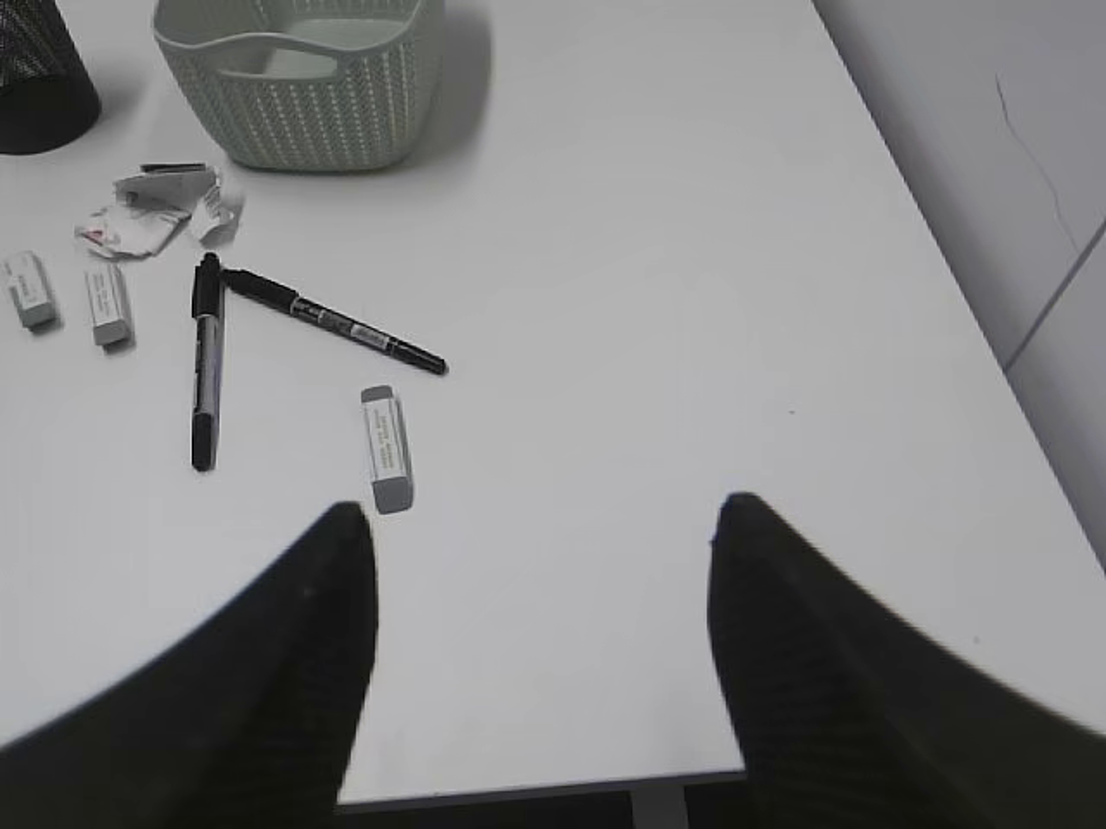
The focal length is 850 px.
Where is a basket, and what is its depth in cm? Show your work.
Position in the image: (298, 85)
Endpoints: (180, 85), (436, 85)
Span in the image = 436 - 180 = 256 px
Actual span ≈ 14.3 cm
Depth = focal length × actual span / span in the image = 850 × 14.3 / 256 = 47.5 cm
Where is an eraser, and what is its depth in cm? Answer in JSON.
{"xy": [25, 275], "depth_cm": 45.9}
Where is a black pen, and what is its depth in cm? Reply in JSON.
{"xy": [273, 294], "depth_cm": 45.5}
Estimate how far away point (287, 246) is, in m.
0.488
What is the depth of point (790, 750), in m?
0.090
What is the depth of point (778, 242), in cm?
48.9
